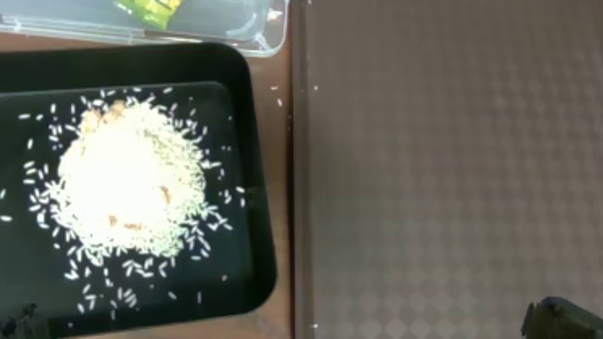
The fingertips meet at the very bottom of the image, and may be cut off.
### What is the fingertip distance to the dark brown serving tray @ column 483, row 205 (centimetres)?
33.9 centimeters.

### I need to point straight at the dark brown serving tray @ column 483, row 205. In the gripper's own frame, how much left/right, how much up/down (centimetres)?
Right 15.1 centimeters / down 14.6 centimeters.

